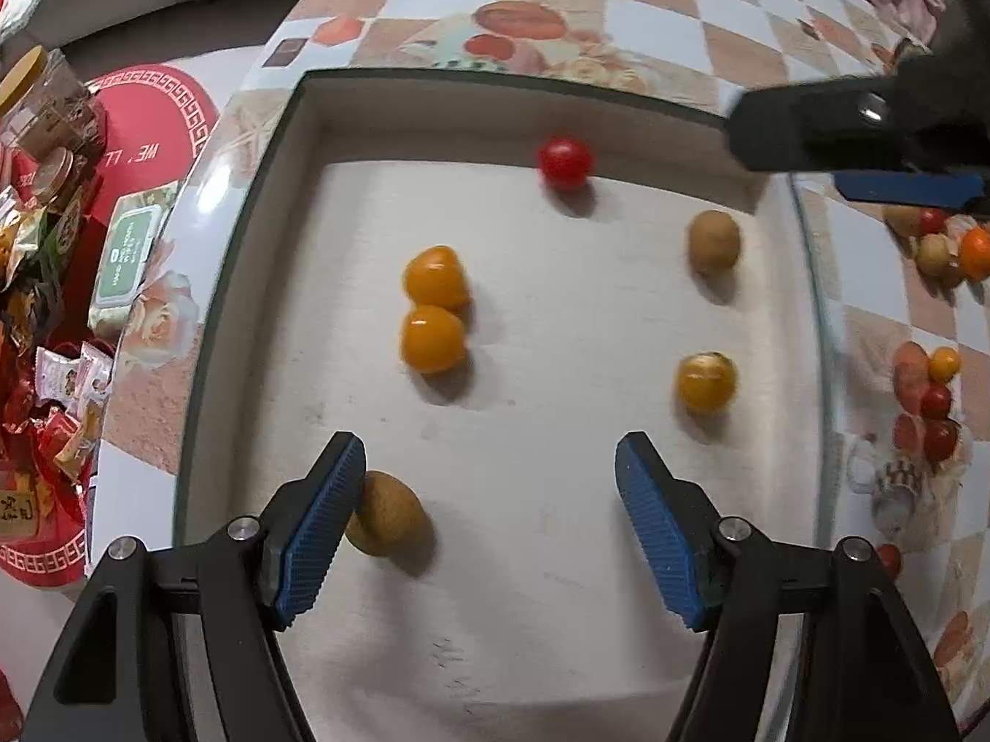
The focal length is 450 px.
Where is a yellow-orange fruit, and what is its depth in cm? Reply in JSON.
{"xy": [704, 381], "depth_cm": 13.5}
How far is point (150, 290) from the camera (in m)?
0.161
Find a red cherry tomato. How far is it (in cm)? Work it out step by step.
Location: (564, 162)
Endpoints: (554, 137), (577, 190)
Size in pixels = sqrt((577 - 554)^2 + (190 - 137)^2) = 58 px
Actual size ≈ 2.3 cm
Distance from the camera = focal length * actual size / size in pixels = 450 * 2.3 / 58 = 17.8 cm
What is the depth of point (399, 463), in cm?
14.2
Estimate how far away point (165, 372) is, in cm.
15.1
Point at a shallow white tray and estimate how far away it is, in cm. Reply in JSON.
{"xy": [311, 130], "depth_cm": 17.2}
